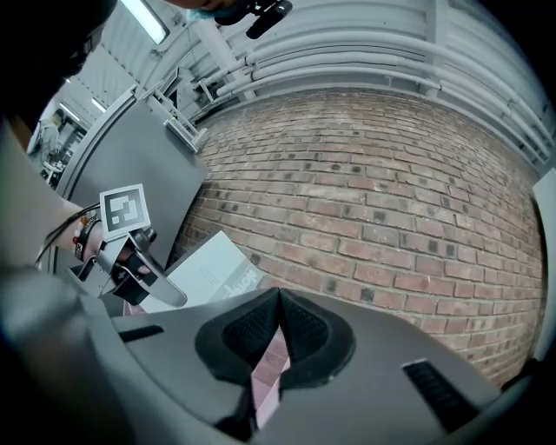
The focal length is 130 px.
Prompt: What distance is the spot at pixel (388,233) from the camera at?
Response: 0.323 m

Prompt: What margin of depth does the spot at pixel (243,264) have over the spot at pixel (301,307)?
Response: 0.171 m

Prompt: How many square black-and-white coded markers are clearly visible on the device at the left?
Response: Just one

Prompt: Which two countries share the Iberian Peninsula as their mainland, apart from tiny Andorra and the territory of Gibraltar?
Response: Spain and Portugal share most of the Iberian Peninsula.

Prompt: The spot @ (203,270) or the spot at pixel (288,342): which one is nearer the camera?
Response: The spot at pixel (288,342)

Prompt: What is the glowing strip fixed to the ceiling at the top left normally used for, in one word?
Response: Lighting

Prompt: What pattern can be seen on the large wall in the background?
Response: It has rows of reddish-brown bricks separated by mortar lines, with some darker bricks scattered among them.

